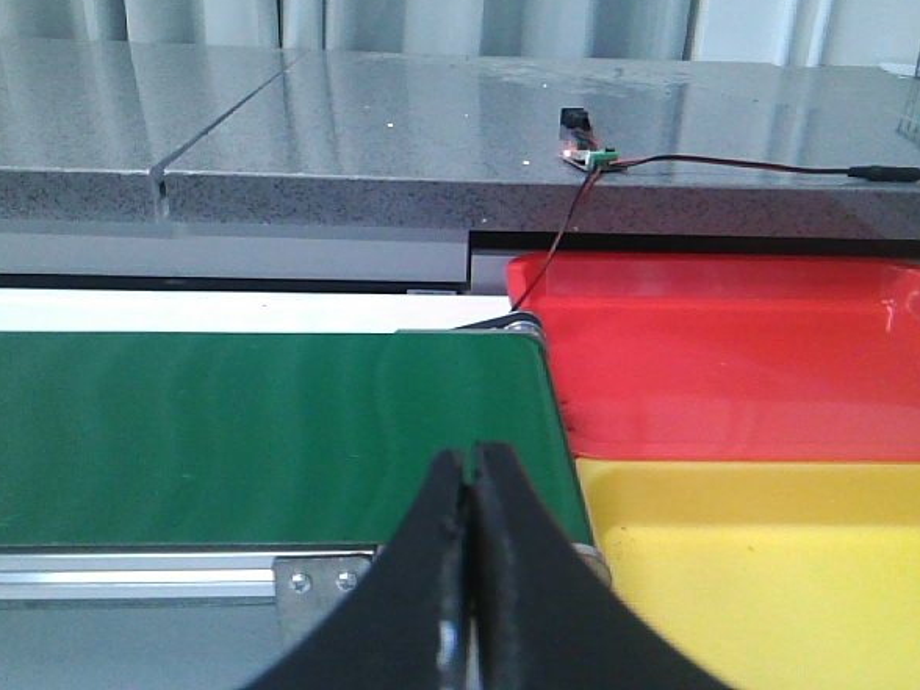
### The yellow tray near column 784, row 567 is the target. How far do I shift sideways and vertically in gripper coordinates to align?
13.9 cm to the right, then 16.6 cm down

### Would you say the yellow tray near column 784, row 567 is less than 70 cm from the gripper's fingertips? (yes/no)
Yes

